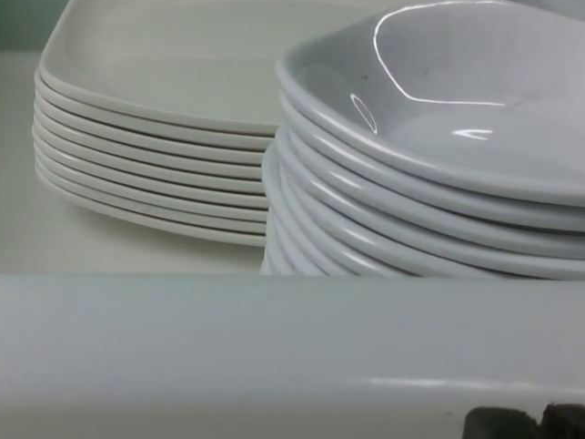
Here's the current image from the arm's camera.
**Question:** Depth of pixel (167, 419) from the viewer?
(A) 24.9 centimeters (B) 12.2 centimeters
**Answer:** B

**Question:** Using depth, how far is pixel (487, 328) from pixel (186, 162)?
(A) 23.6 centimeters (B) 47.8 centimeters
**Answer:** A

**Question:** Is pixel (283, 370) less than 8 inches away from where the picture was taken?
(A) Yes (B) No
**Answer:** A

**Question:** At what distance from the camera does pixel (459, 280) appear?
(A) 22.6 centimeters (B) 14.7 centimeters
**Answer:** B

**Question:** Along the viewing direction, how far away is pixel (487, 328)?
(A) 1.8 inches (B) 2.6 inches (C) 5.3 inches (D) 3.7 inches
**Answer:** C

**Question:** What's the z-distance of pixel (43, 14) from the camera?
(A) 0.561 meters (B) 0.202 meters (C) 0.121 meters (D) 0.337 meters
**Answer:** A

